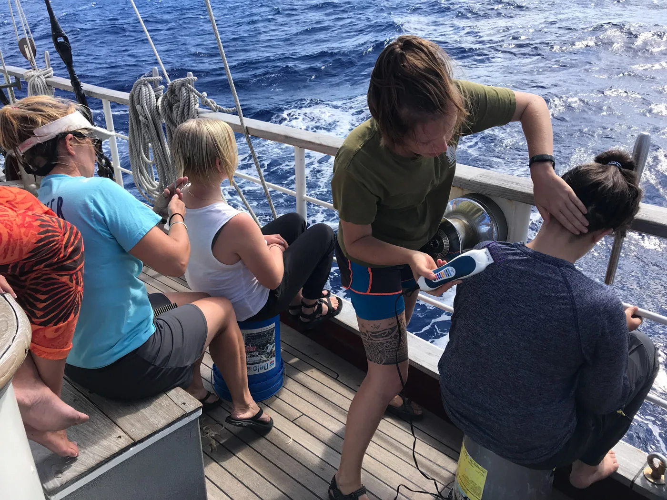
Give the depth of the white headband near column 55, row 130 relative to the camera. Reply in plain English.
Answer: The camera sees the white headband near column 55, row 130 at a depth of 2.099m.
